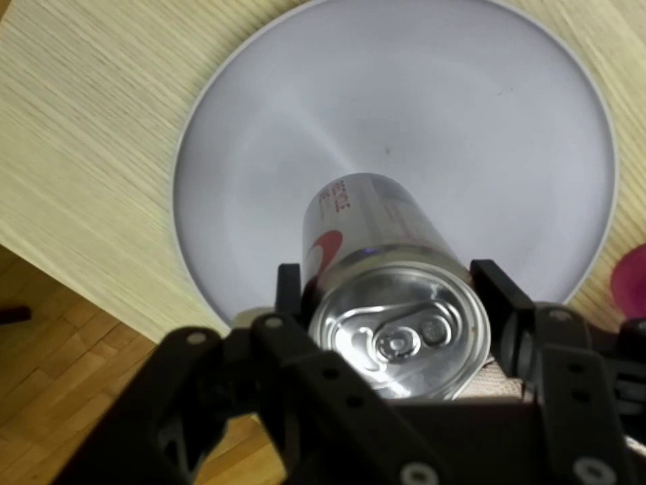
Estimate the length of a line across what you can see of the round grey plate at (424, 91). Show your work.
True span ≈ 24.7 cm
Edge pixels: (176, 167), (613, 140)
Span in the image = √((613 − 176)² + (167 − 140)²) = 438 px
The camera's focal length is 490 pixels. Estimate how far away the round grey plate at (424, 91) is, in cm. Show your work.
Distance from the camera = focal length × true span / span in the image = 490 × 24.7 / 438 = 27.6 cm
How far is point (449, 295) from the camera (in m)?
0.141
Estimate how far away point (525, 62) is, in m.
0.259
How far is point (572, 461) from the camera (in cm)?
7.0
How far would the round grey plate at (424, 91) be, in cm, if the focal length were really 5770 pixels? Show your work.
Distance from the camera = focal length × true span / span in the image = 5770 × 24.7 / 438 = 325.4 cm
